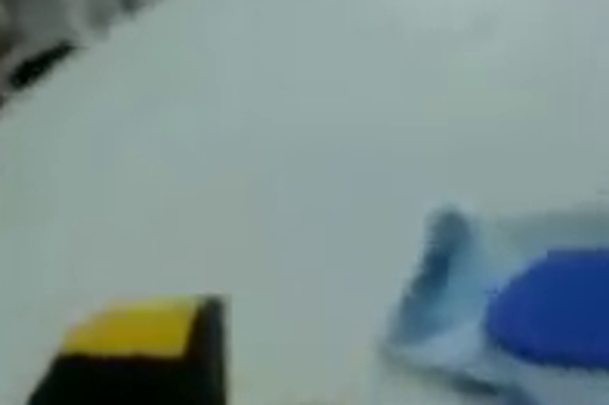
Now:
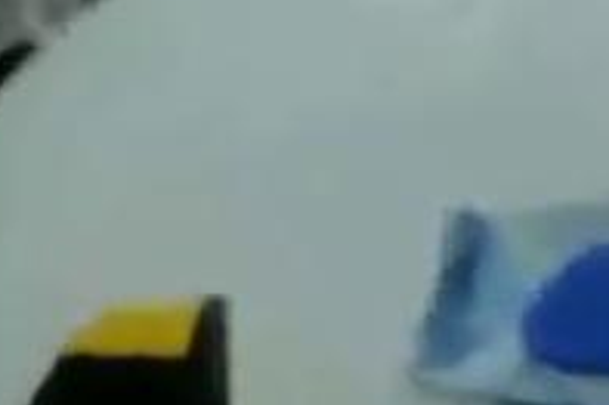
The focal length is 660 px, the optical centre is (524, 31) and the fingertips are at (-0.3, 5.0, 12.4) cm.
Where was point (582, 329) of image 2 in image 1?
[538, 322]
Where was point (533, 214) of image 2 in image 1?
[509, 220]
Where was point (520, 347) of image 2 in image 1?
[482, 334]
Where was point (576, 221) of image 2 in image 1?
[546, 228]
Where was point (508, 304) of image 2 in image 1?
[475, 296]
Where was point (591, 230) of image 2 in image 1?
[556, 237]
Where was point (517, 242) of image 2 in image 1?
[491, 243]
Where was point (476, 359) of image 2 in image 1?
[441, 340]
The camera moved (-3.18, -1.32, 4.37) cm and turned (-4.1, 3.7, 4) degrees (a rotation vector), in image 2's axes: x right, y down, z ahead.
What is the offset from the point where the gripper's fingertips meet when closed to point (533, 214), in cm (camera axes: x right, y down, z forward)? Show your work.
Match in image 1: (509, 220)
Lens distortion: small
With the camera's turn undone = (509, 220) rotated by (4.1, -3.7, -4) degrees = (478, 172)
Shift in x = 478 - 533 = -55 px
Pixels from centre = 478 - 524 = -46 px
Depth = (focal length * move right - pixels from centre * move ahead) / shift = (660 * (-3.18) - (-46) * 4.37) / (-55) = (-2098.8 - (-201.02)) / (-55) = -1897.78 / (-55) = 34.5 cm
Right of the camera: about 0.5 cm
Down from the camera: about 9.8 cm
From the fingertips = (right, down, depth) - fingertips = (0.5, 9.8, 34.5) - (-0.3, 5.0, 12.4) = (0.8, 4.8, 22.1) cm
Would the fingertips close on that exact spot? no
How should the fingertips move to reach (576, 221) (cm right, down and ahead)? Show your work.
Match in image 1: (546, 228)
Lens distortion: small
With the camera's turn undone = (546, 228) rotated by (4.1, -3.7, -4) degrees = (515, 177)
Shift in x = 515 - 576 = -61 px
Pixels from centre = 515 - 524 = -9 px
Depth = (focal length * move right - pixels from centre * move ahead) / shift = (660 * (-3.18) - (-9) * 4.37) / (-61) = (-2098.8 - (-39.33)) / (-61) = -2059.47 / (-61) = 33.8 cm
Right of the camera: about 2.8 cm
Down from the camera: about 10.0 cm
From the fingertips = (right, down, depth) - fingertips = (2.8, 10.0, 33.8) - (-0.3, 5.0, 12.4) = (3.1, 5.0, 21.4) cm
Would the fingertips close on that exact spot? no
